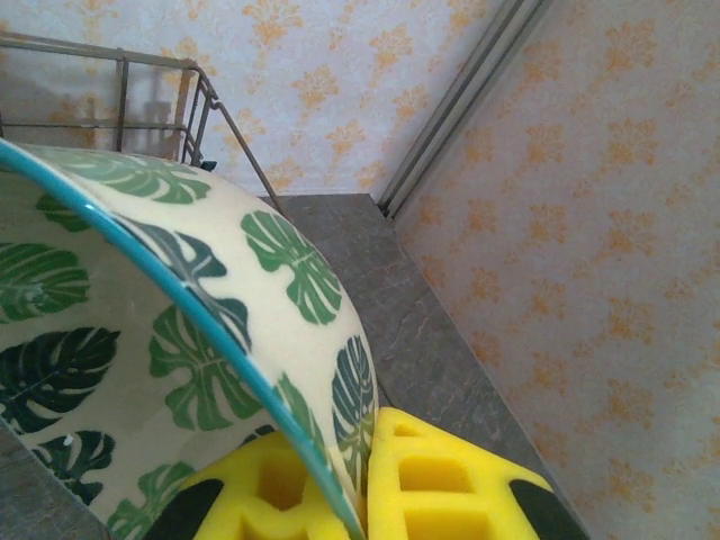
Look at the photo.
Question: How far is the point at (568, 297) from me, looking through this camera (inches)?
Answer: Around 20.5in.

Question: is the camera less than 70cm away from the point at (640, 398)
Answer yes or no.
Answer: Yes.

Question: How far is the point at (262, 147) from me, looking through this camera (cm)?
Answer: Around 51.6cm.

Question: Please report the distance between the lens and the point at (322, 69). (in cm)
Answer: Around 46.7cm.

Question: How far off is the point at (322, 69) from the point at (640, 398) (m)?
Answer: Around 0.493m.

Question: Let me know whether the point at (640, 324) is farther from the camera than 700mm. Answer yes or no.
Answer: No.

